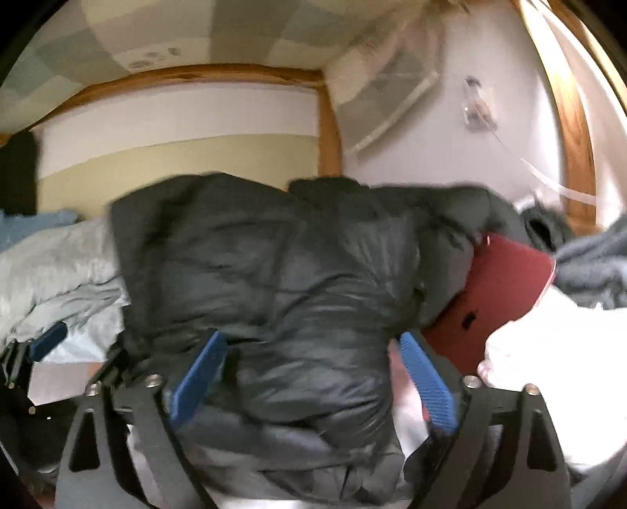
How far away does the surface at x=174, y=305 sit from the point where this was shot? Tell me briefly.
Estimated at 0.143 m.
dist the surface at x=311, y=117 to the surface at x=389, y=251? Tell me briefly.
Close to 1.091 m.
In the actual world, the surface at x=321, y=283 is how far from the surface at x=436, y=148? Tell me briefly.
Around 0.676 m, point to point.
